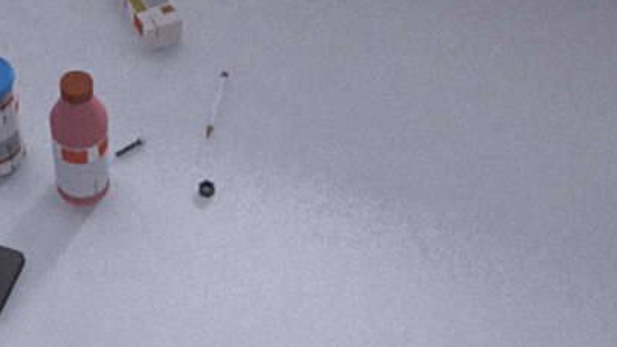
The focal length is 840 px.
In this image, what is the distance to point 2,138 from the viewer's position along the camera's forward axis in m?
0.785

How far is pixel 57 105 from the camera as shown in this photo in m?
0.736

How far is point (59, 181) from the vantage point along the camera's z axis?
807 mm

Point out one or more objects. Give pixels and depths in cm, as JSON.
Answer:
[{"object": "bottle", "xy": [80, 141], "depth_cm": 74.6}]

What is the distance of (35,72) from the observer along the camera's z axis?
0.919 m

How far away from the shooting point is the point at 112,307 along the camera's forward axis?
0.769 meters

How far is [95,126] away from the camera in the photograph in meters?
0.746
